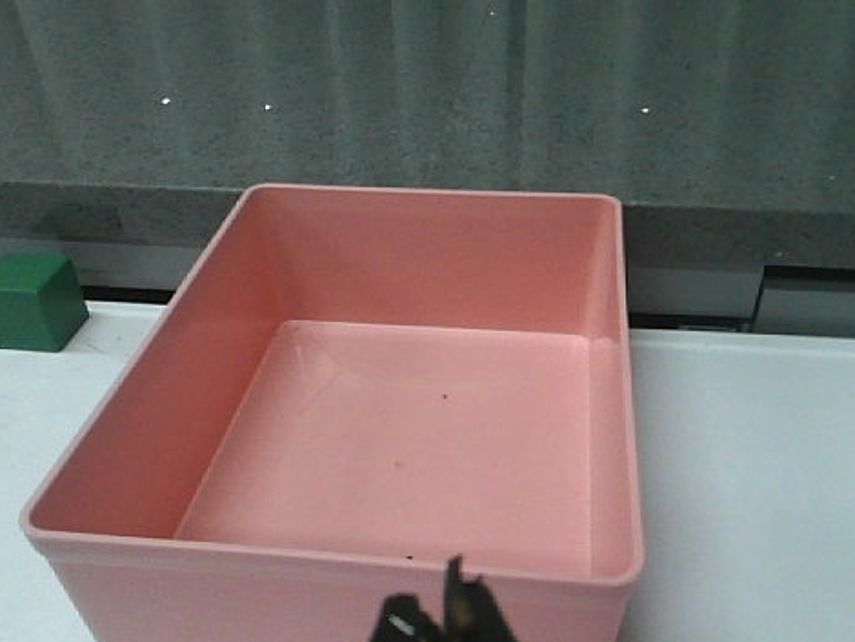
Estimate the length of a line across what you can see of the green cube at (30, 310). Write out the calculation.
True size ≈ 6.6 cm
Edge pixels: (30, 253), (30, 350)
Apparent size = 350 − 253 = 97 px
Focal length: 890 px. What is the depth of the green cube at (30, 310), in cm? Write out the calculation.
Distance = focal length × true size ÷ apparent size = 890 × 6.6 ÷ 97 = 60.6 cm
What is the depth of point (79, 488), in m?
0.387
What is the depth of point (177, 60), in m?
0.793
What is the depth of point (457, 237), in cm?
58.0
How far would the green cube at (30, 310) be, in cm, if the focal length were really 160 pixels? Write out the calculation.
Distance = focal length × true size ÷ apparent size = 160 × 6.6 ÷ 97 = 10.9 cm
